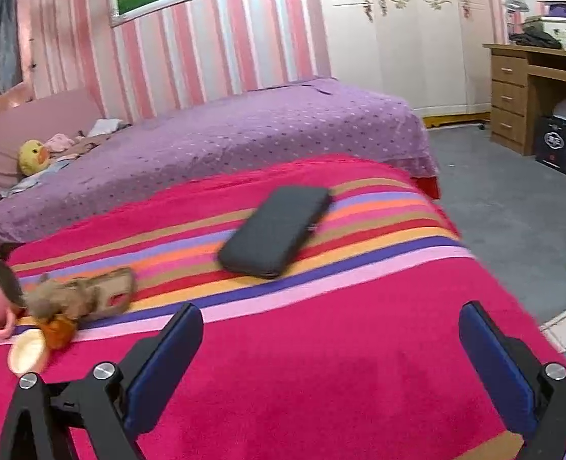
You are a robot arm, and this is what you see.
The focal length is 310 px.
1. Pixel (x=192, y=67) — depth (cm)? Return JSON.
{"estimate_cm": 258.2}
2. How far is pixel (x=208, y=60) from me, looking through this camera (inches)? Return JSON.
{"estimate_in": 101.0}
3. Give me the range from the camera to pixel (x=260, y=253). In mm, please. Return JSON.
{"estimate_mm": 307}
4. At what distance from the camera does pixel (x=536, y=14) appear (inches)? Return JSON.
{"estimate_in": 51.7}
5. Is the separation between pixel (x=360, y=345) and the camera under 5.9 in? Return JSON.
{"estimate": false}
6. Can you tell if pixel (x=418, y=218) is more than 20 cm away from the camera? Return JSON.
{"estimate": true}
